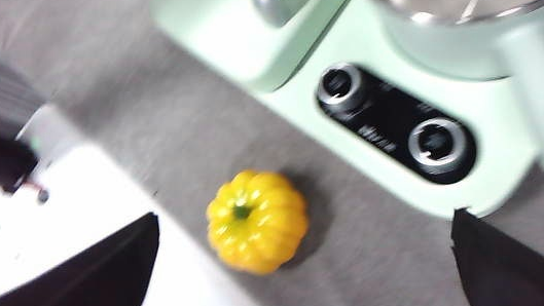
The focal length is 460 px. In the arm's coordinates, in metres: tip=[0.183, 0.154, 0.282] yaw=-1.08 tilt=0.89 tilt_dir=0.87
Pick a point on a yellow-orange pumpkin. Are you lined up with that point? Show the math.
Yellow-orange pumpkin: at (257, 220)
Going straight down, the gripper lands at: (449, 296)
Gap right in the picture ≈ -0.129 m
Gap up in the picture ≈ 0.052 m
Picture right, in the arm's axes = (cos(yaw), sin(yaw)) = (cos(-1.08), sin(-1.08)) = (0.471, -0.882)
Picture up, in the arm's axes = (-sin(yaw), cos(yaw)) = (0.882, 0.471)
Move = gap right × picture right + gap up × picture up = -0.129 × (0.471, -0.882) + 0.052 × (0.882, 0.471) = (-0.015, 0.138) m
Target = tip + move = (0.183, 0.154) + (-0.015, 0.138) = (0.168, 0.292) m
Distance to move = √((-0.015)² + 0.138²) = 0.139 m
Lined up (within 0.02 m)? 0.139 ≥ 0.02, so no
